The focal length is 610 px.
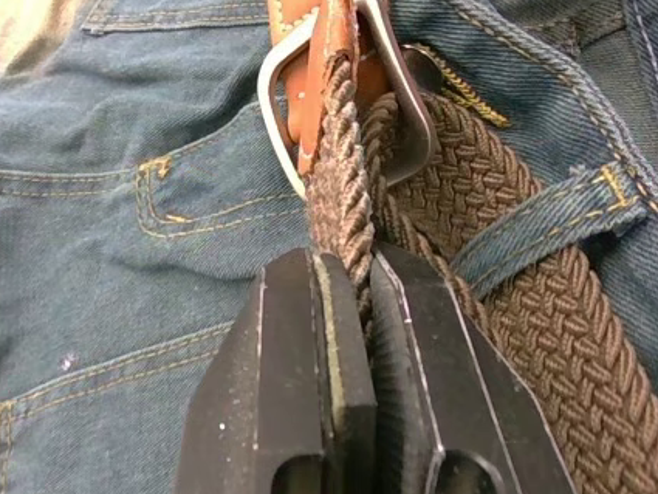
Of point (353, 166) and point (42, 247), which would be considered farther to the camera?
point (42, 247)

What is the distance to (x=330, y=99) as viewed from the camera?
9.7 centimetres

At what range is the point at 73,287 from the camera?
23.3cm

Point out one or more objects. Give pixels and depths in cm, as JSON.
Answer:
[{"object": "belt", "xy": [581, 329], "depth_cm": 10.1}, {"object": "buckle", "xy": [407, 87], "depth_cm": 10.5}]

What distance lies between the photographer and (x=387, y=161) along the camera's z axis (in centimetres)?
10.8

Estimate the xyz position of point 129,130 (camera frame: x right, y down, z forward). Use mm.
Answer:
(-84, -48, 249)

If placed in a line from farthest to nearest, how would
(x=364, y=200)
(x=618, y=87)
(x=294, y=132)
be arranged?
1. (x=618, y=87)
2. (x=294, y=132)
3. (x=364, y=200)

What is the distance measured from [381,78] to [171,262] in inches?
5.14

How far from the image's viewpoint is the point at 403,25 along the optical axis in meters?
0.129

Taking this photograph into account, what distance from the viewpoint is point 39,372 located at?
0.226 metres

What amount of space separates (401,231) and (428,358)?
0.116 ft

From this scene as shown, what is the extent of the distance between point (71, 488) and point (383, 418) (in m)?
0.176

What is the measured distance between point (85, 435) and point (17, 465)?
3.2cm

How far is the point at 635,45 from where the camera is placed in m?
0.161

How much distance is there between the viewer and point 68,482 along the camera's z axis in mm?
205

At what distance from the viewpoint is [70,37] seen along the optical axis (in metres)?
0.306

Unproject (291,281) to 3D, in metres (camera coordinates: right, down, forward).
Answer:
(-0.005, 0.004, 0.077)

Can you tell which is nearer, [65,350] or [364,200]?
[364,200]
